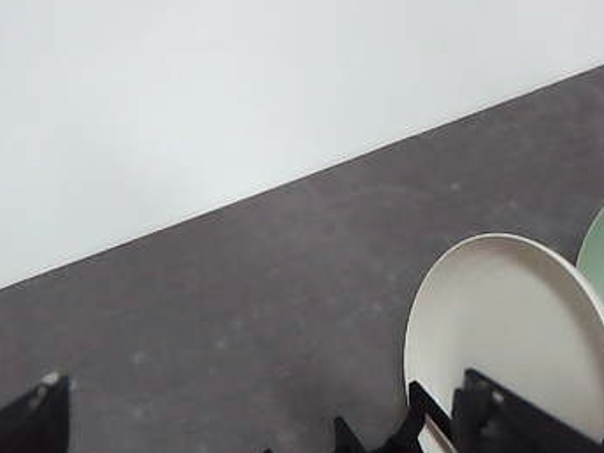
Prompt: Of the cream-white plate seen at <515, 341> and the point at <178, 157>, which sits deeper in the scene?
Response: The point at <178, 157>

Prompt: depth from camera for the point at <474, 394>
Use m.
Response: 0.125 metres

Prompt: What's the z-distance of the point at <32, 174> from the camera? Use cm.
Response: 84.3 centimetres

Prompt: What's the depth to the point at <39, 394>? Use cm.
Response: 11.8 centimetres

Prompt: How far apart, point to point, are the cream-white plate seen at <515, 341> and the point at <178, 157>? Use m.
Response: 0.478 metres

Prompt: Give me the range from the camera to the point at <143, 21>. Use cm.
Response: 81.3 centimetres

